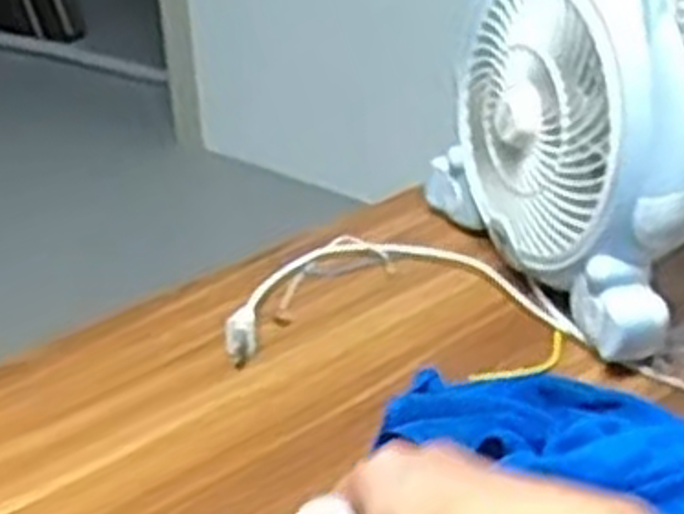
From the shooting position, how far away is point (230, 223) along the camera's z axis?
2581mm

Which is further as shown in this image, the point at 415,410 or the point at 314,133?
the point at 314,133

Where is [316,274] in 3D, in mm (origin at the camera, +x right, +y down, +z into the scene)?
(-18, 12, 907)

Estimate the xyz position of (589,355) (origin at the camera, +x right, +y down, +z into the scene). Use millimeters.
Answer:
(157, 62, 805)

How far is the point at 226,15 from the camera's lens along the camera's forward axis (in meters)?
2.667

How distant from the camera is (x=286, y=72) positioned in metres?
2.539

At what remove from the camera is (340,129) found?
2.507 metres

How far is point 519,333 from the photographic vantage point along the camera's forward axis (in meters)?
0.843

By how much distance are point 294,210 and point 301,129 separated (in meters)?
0.165

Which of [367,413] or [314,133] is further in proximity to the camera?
[314,133]

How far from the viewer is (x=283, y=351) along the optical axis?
0.829m

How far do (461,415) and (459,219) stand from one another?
0.274 m

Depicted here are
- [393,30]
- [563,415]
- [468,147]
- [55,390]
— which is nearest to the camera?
[563,415]

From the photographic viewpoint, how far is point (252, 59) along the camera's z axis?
2624mm

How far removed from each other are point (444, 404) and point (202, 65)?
2.156m

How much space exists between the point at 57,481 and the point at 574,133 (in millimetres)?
370

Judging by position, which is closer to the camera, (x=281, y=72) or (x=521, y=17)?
(x=521, y=17)

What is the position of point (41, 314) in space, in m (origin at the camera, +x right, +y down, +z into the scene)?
(-0.543, 0.105, 2.359)

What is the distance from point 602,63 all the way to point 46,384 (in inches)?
15.43

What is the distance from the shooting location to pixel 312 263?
914 millimetres

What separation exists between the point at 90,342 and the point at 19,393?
64mm

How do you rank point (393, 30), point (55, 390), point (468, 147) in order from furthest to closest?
point (393, 30), point (468, 147), point (55, 390)

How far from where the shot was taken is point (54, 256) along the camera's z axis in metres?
2.526
